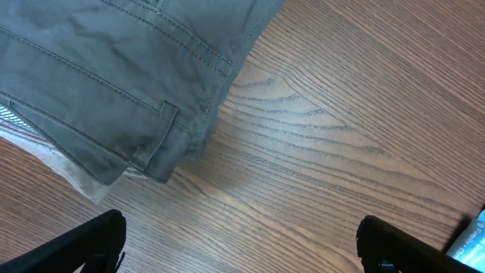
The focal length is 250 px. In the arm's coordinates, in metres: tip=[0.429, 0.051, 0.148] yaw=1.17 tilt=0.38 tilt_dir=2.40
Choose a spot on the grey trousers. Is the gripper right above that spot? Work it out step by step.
Grey trousers: pixel (120, 67)
Spot straight below the gripper: (222, 155)
Gap right in the picture ≈ -0.068 m
Gap up in the picture ≈ 0.070 m
Picture right, in the arm's axes = (cos(yaw), sin(yaw)) = (cos(1.17), sin(1.17)) = (0.390, 0.921)
Picture up, in the arm's axes = (-sin(yaw), cos(yaw)) = (-0.921, 0.390)
Move = gap right × picture right + gap up × picture up = -0.068 × (0.390, 0.921) + 0.070 × (-0.921, 0.390) = (-0.091, -0.035) m
New position = tip + move = (0.429, 0.051) + (-0.091, -0.035) = (0.338, 0.016) m
Length of the move = √((-0.091)² + (-0.035)²) = 0.097 m
Lined up (within 0.02 m)? 0.097 ≥ 0.02, so no
